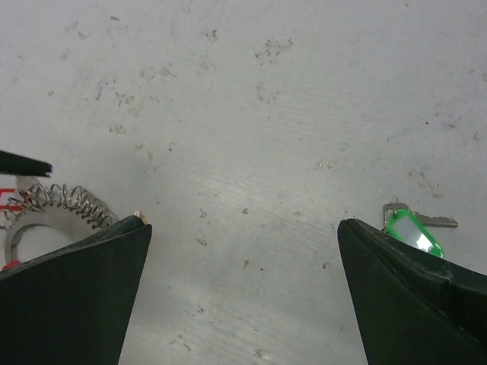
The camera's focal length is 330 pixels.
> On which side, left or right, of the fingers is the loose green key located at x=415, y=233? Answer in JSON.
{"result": "right"}
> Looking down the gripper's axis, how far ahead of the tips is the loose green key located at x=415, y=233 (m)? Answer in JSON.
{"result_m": 0.044}
